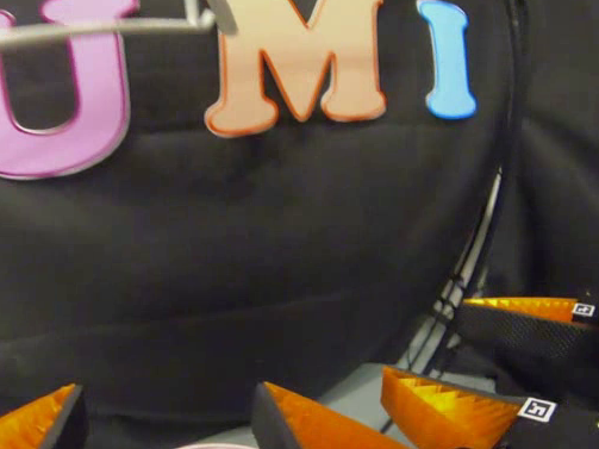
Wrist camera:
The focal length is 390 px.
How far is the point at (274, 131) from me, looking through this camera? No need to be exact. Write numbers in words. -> twenty-one inches
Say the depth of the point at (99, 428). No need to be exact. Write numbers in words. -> twenty-two inches
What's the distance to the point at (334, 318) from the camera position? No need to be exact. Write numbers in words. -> thirty inches
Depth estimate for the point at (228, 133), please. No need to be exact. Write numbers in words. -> twenty inches
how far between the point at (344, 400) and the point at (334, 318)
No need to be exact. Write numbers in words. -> thirteen inches
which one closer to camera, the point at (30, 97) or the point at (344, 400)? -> the point at (30, 97)
